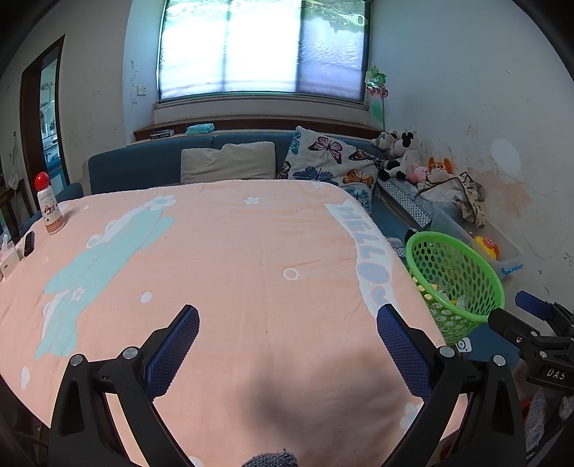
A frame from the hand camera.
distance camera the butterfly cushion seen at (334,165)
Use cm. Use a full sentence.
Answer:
From where the picture was taken, the butterfly cushion seen at (334,165) is about 121.9 cm away.
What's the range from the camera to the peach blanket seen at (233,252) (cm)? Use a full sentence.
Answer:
The peach blanket seen at (233,252) lies at roughly 38.0 cm from the camera.
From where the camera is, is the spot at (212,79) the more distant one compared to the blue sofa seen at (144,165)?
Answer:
Yes
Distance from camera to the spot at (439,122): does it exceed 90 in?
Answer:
No
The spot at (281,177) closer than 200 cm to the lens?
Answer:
Yes
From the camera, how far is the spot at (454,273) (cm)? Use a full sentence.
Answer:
The camera is separated from the spot at (454,273) by 45.5 cm.
